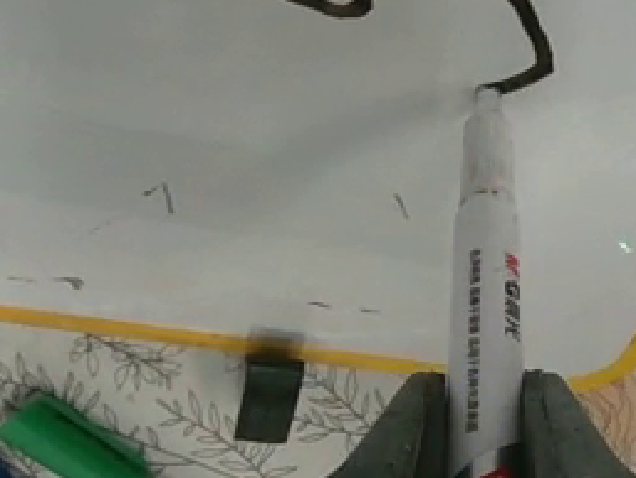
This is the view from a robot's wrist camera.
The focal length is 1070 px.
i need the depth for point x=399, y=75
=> 179mm
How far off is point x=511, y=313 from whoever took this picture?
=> 143mm
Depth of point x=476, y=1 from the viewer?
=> 164mm
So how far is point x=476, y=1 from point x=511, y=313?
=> 51mm
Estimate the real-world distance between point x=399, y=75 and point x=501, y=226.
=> 38mm
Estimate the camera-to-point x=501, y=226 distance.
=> 154mm
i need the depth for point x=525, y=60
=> 172mm
